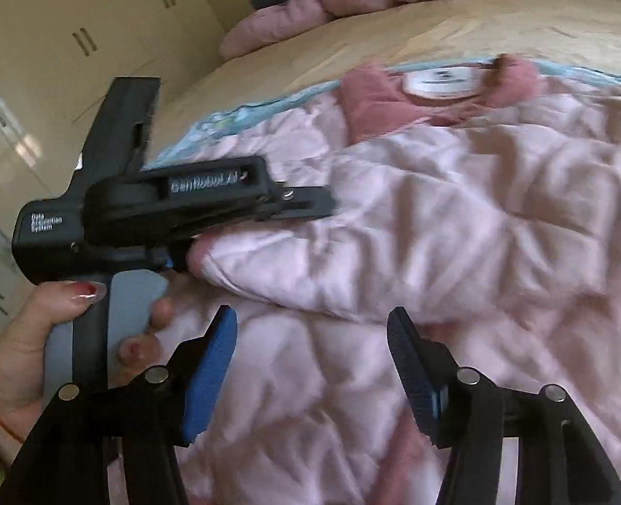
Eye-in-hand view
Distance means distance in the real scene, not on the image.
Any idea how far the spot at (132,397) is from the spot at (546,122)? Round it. about 11in
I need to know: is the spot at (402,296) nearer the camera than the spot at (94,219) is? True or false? false
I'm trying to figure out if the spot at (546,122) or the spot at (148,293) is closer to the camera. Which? the spot at (148,293)
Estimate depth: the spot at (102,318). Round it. about 5in
